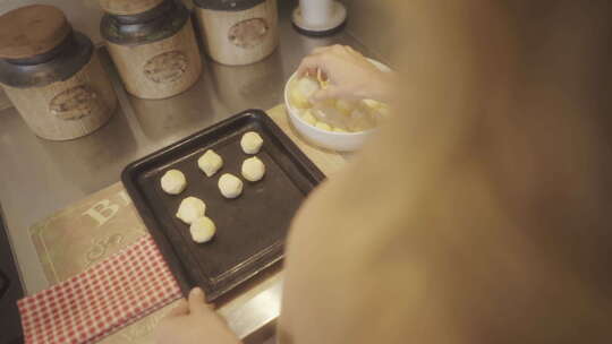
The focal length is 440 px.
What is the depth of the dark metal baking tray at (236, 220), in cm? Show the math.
Endpoints: (156, 245), (310, 159)
True size ≈ 27.5 cm
Size in pixels = √((310 - 156)² + (245 - 159)²) = 176 px
Depth = focal length × true size / size in pixels = 440 × 27.5 / 176 = 68.8 cm
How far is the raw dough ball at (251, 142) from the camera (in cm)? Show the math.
Endpoints: (239, 142), (263, 142)
True size ≈ 4.0 cm
Size in pixels = 263 - 239 = 24 px
Depth = focal length × true size / size in pixels = 440 × 4.0 / 24 = 73.3 cm
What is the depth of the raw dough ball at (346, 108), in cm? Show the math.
Endpoints: (335, 106), (355, 106)
True size ≈ 3.3 cm
Size in pixels = 355 - 335 = 20 px
Depth = focal length × true size / size in pixels = 440 × 3.3 / 20 = 72.6 cm
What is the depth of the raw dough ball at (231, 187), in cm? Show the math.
Endpoints: (217, 185), (243, 185)
True size ≈ 4.0 cm
Size in pixels = 243 - 217 = 26 px
Depth = focal length × true size / size in pixels = 440 × 4.0 / 26 = 67.7 cm
